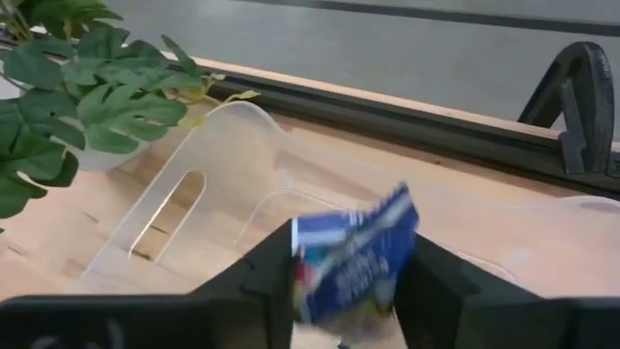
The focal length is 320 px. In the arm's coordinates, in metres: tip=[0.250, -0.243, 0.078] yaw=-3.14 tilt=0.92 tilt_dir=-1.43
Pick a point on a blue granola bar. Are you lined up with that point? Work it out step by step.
Blue granola bar: at (354, 257)
Where the gripper would land if it went straight down: (355, 287)
Gap right in the picture ≈ 0.005 m
Gap up in the picture ≈ -0.018 m (measured in the arm's xy plane; from this camera angle, the point appears above the landing spot)
Picture right, in the arm's axes = (cos(yaw), sin(yaw)) = (cos(-3.14), sin(-3.14)) = (-1.000, -0.002)
Picture up, in the arm's axes = (-sin(yaw), cos(yaw)) = (0.002, -1.000)
Move = gap right * picture right + gap up * picture up = 0.005 * (-1.000, -0.002) + (-0.018) * (0.002, -1.000) = (-0.005, 0.018) m
New position = tip + move = (0.250, -0.243) + (-0.005, 0.018) = (0.245, -0.225) m
Distance to move = sqrt((-0.005)^2 + 0.018^2) = 0.019 m
Lined up (within 0.02 m)? 0.019 < 0.02, so yes
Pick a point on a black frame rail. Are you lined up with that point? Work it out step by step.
Black frame rail: at (407, 115)
Where the gripper would land if it went straight down: (355, 287)
Gap right in the picture ≈ 0.046 m
Gap up in the picture ≈ 0.119 m
Picture right, in the arm's axes = (cos(yaw), sin(yaw)) = (cos(-3.14), sin(-3.14)) = (-1.000, -0.002)
Picture up, in the arm's axes = (-sin(yaw), cos(yaw)) = (0.002, -1.000)
Move = gap right * picture right + gap up * picture up = 0.046 * (-1.000, -0.002) + 0.119 * (0.002, -1.000) = (-0.046, -0.119) m
New position = tip + move = (0.250, -0.243) + (-0.046, -0.119) = (0.204, -0.362) m
Distance to move = sqrt((-0.046)^2 + (-0.119)^2) = 0.128 m
Lined up (within 0.02 m)? 0.128 >= 0.02, so no
